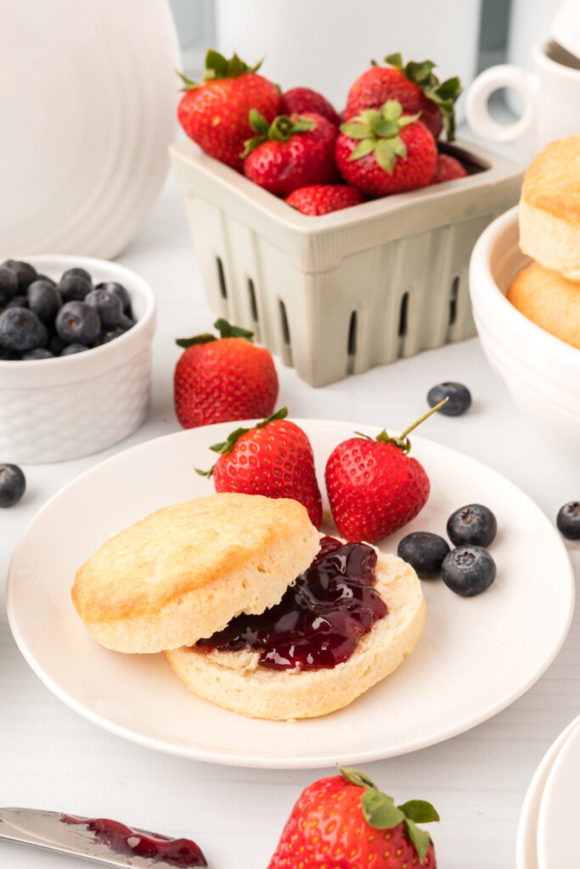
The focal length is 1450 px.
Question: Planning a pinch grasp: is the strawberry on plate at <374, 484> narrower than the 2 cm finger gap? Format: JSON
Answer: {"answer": false}

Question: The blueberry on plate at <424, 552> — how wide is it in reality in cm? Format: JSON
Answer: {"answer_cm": 1.5}

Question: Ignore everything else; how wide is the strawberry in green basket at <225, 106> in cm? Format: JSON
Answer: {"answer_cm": 3.8}

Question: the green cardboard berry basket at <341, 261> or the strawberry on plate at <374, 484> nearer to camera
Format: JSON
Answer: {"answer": "strawberry on plate"}

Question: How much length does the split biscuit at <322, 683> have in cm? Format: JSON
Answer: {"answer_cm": 6.5}

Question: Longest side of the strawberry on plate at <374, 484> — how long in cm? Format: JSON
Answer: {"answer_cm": 5.5}

